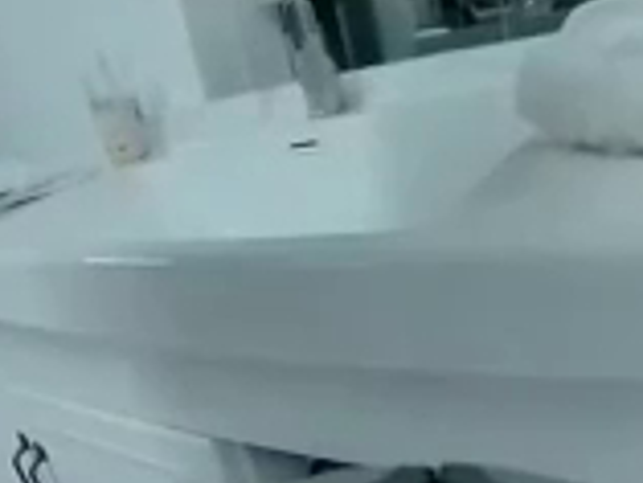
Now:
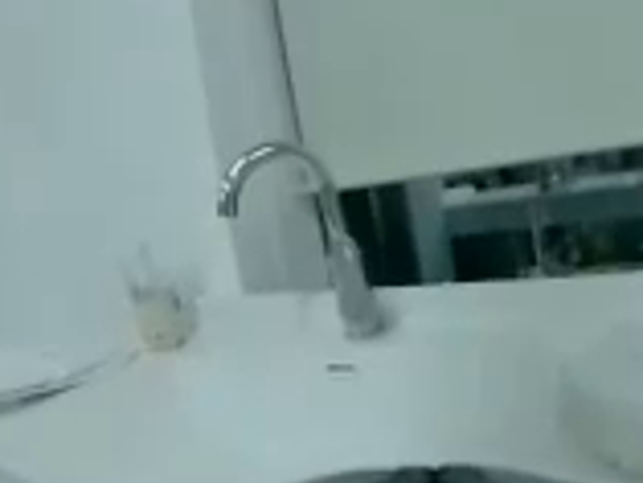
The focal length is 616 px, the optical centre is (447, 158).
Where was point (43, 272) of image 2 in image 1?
[9, 119]
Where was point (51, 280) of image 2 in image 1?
[17, 125]
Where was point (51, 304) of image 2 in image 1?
[20, 152]
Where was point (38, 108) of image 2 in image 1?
out of view
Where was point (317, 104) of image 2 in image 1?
out of view
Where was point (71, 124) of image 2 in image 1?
out of view
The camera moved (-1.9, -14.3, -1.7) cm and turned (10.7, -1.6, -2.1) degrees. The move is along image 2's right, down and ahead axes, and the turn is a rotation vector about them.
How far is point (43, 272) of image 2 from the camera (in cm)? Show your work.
Match in image 1: (9, 119)
Lens distortion: too large to triangulate
Estimated depth: about 117.1 cm
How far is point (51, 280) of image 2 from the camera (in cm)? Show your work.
Match in image 1: (17, 125)
Lens distortion: too large to triangulate
Estimated depth: about 116.0 cm
